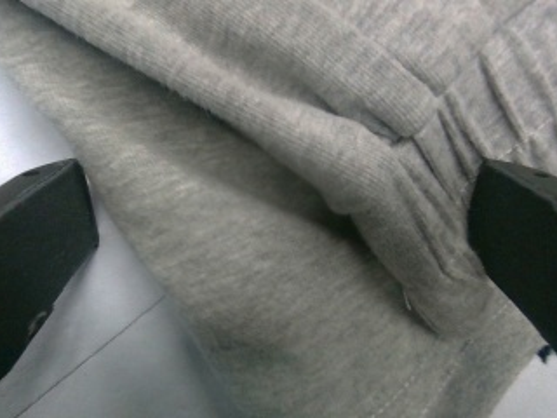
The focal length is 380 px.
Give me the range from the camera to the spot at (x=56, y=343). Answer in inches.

3.3 in.

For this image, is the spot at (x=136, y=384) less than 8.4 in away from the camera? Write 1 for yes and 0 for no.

1

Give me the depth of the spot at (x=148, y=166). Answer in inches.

2.9 in.

